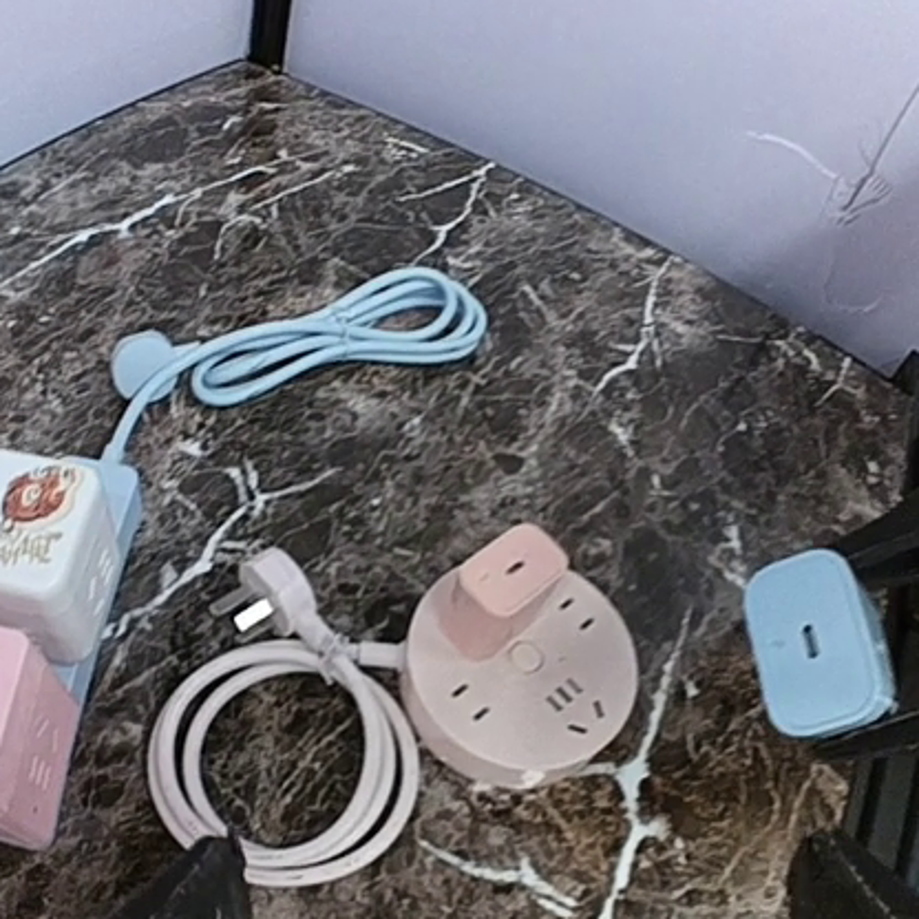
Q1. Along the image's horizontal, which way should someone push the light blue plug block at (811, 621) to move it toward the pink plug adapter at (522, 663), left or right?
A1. Left

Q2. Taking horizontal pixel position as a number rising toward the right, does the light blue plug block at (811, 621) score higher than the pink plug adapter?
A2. Yes

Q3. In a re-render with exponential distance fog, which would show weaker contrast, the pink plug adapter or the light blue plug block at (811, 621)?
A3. The pink plug adapter

